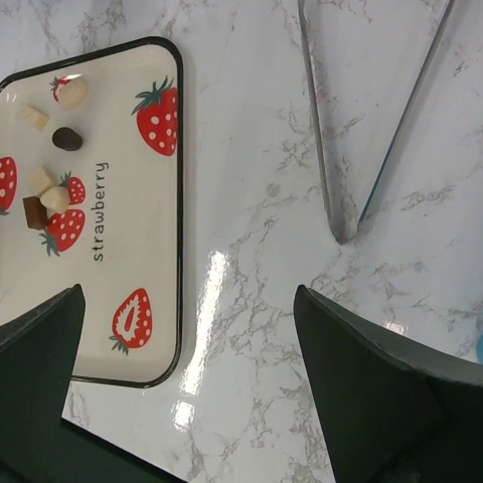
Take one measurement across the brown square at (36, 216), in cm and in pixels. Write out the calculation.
Real span: about 3.8 cm
Endpoints: (33, 196), (39, 229)
Apparent span = sqrt((39 - 33)^2 + (229 - 196)^2) = 34 px
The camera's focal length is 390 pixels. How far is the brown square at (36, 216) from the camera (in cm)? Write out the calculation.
Depth = focal length * real span / apparent span = 390 * 3.8 / 34 = 43.6 cm
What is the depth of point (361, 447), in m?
0.092
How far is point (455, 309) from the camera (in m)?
0.296
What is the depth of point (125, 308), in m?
0.400
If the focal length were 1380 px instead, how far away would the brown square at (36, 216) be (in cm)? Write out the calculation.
Depth = focal length * real span / apparent span = 1380 * 3.8 / 34 = 154.2 cm
